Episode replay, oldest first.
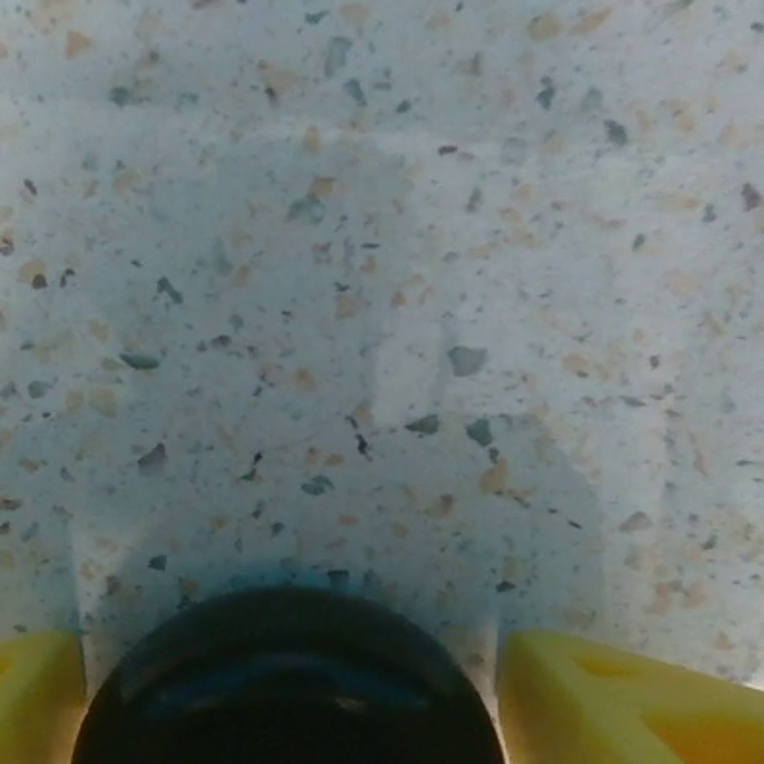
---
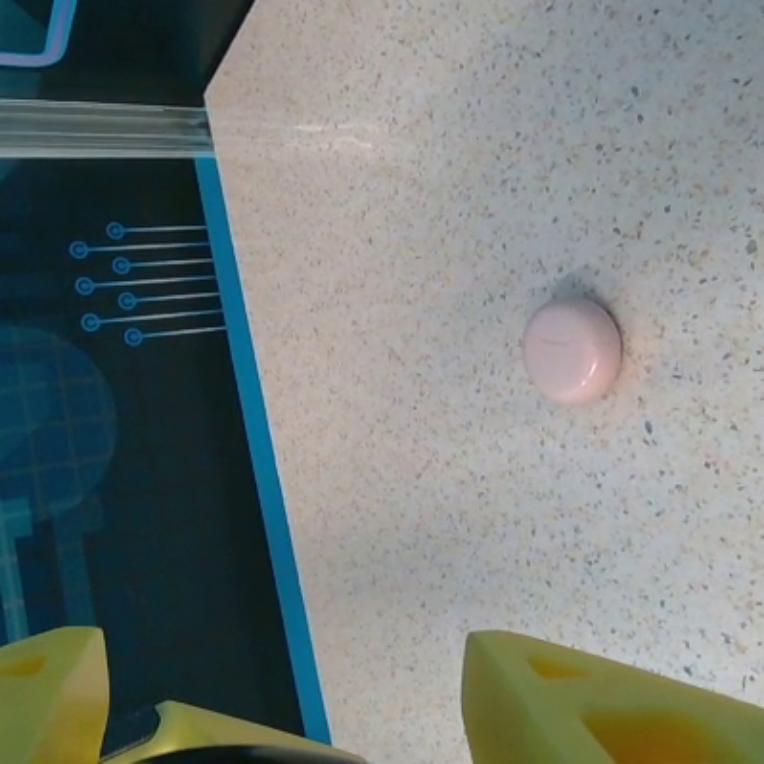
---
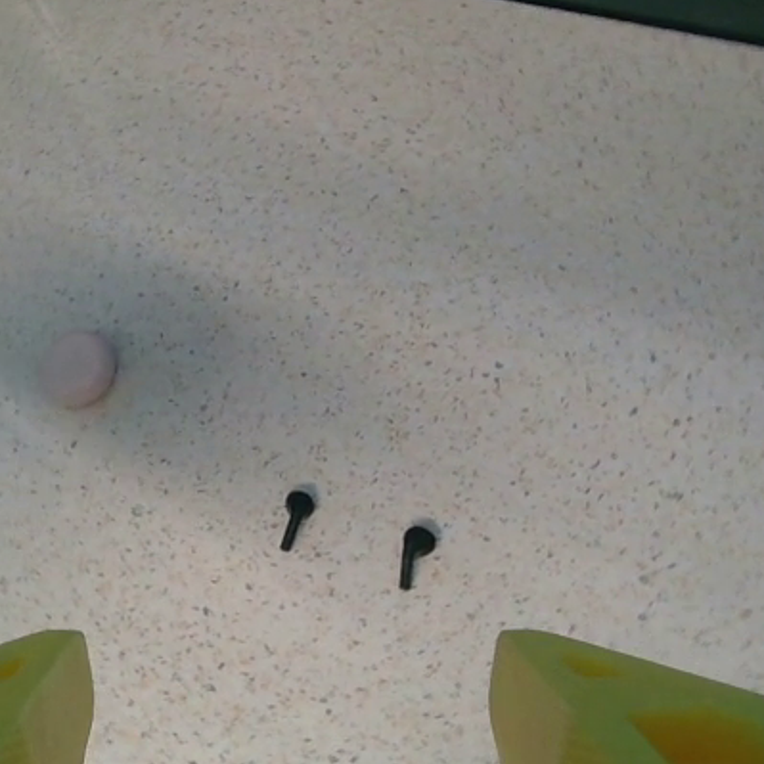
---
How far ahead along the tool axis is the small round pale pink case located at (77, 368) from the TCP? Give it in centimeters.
34.9 cm.
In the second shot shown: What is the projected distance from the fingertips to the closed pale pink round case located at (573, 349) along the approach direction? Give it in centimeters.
23.6 cm.
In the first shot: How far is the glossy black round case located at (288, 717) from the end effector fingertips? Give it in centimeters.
1.8 cm.
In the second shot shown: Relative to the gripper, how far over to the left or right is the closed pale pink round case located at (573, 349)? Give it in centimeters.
Right: 12.8 cm.
